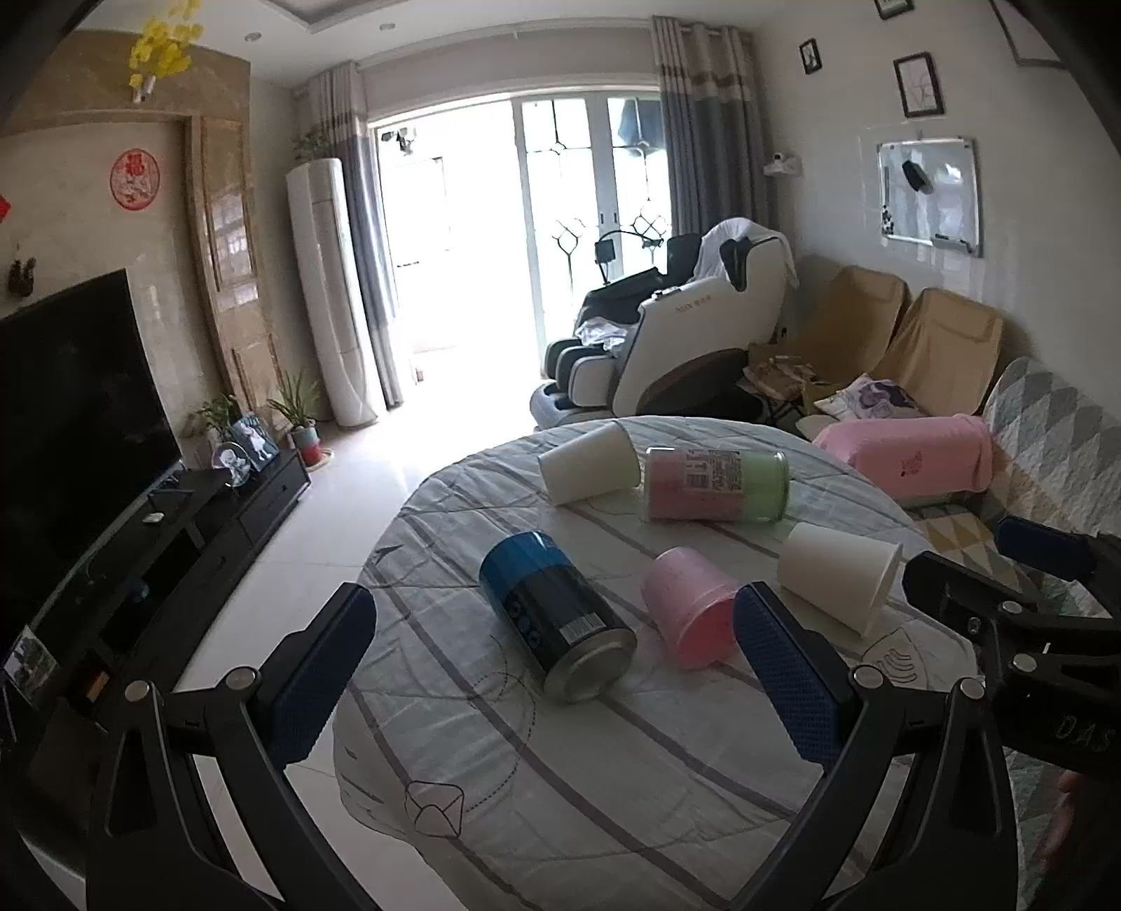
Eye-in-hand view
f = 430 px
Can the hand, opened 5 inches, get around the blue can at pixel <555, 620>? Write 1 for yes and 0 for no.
1

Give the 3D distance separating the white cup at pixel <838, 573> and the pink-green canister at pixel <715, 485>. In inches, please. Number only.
5.4

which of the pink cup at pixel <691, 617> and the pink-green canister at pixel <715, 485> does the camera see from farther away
pink-green canister

